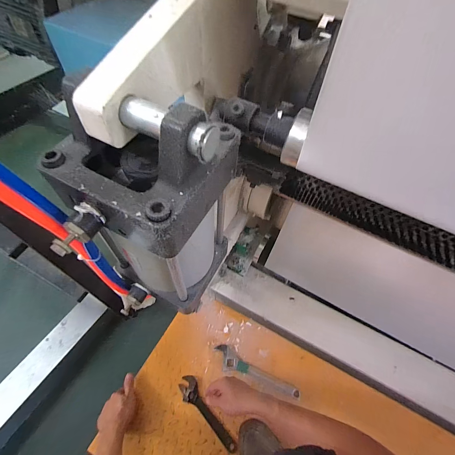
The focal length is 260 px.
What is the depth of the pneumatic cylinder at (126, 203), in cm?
31.1
